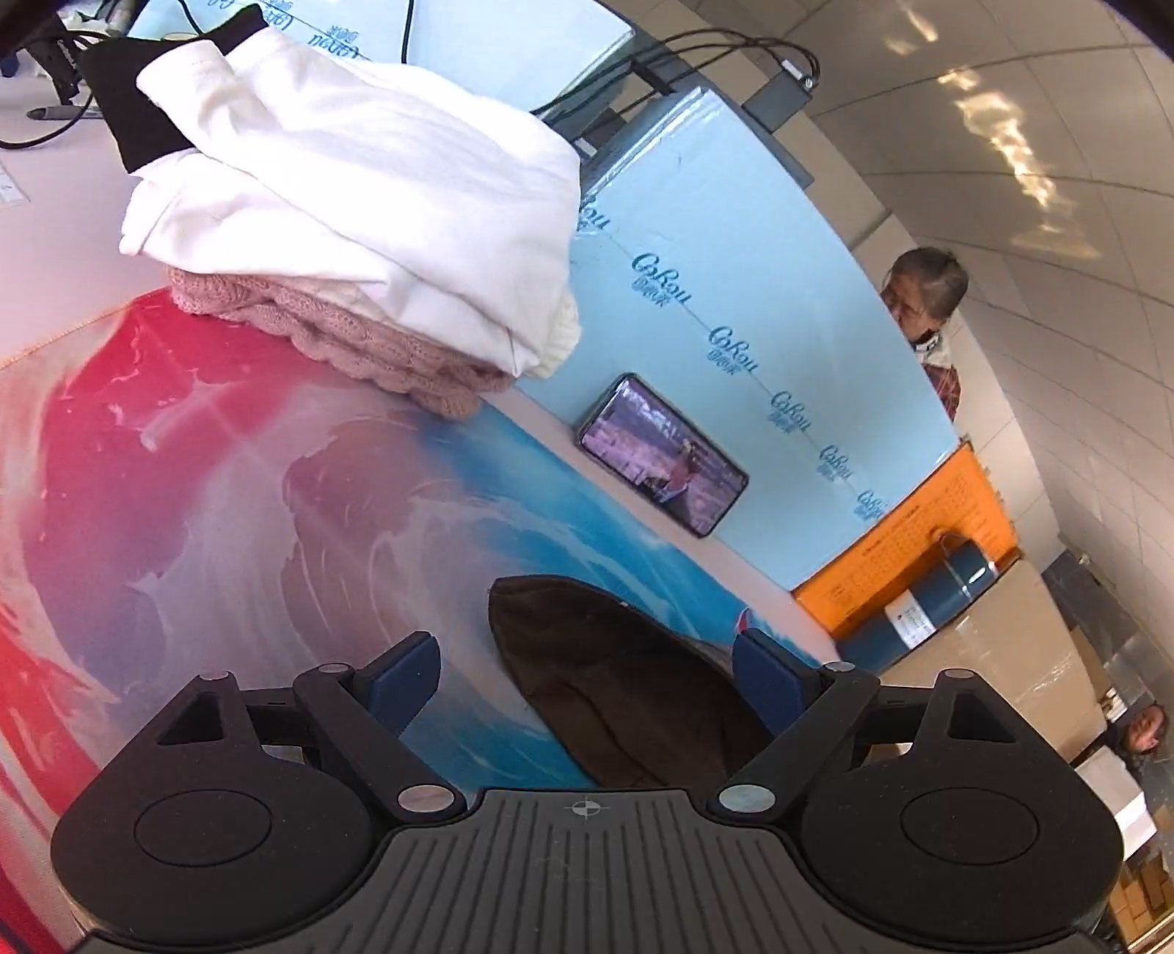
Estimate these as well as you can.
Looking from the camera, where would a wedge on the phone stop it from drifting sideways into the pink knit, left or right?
left
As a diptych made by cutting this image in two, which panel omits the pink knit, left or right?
right
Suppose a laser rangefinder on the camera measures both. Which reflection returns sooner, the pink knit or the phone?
the pink knit
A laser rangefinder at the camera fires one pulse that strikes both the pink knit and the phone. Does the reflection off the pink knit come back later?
no
